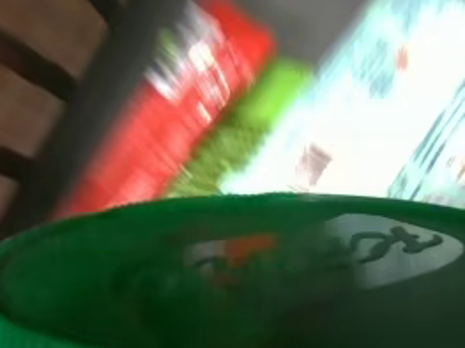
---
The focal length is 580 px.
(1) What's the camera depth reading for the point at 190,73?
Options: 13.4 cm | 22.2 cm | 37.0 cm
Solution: 22.2 cm
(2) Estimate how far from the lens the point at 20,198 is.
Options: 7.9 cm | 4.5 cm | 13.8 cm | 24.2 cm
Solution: 24.2 cm
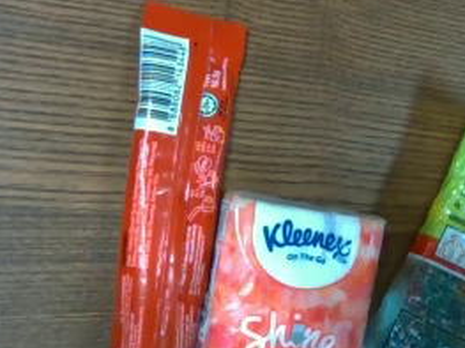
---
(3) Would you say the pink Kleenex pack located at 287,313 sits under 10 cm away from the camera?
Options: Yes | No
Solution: No
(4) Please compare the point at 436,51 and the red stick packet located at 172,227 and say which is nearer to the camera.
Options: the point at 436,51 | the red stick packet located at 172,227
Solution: the red stick packet located at 172,227
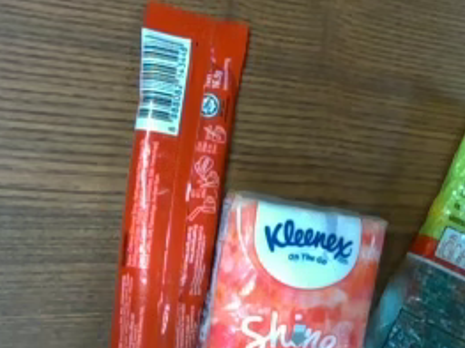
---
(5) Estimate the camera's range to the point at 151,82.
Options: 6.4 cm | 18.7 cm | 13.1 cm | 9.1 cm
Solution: 18.7 cm
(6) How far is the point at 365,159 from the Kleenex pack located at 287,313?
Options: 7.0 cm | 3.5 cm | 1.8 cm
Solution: 7.0 cm
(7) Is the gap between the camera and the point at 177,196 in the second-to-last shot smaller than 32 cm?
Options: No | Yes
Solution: Yes
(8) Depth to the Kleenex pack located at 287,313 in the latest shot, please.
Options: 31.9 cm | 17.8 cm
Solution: 17.8 cm
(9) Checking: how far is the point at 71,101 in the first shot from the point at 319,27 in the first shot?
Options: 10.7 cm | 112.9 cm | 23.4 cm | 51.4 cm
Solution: 10.7 cm
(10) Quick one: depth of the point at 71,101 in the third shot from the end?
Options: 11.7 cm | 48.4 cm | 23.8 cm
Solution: 23.8 cm
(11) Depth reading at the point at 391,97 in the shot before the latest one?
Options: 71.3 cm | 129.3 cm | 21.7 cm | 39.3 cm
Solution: 21.7 cm
